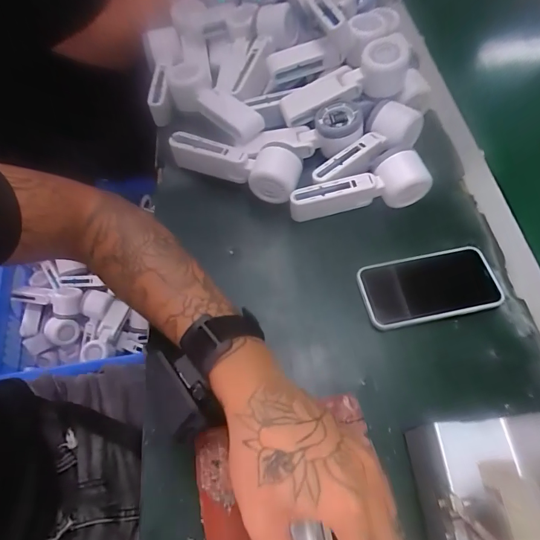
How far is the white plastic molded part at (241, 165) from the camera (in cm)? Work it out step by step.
Edge pixels: (171, 152), (315, 148)
True span: about 18.4 cm
Span in pixels = sqrt((315 - 171)^2 + (152 - 148)^2) = 144 px
Focal length: about 370 px
Distance = focal length * true span / span in pixels = 370 * 18.4 / 144 = 47.3 cm
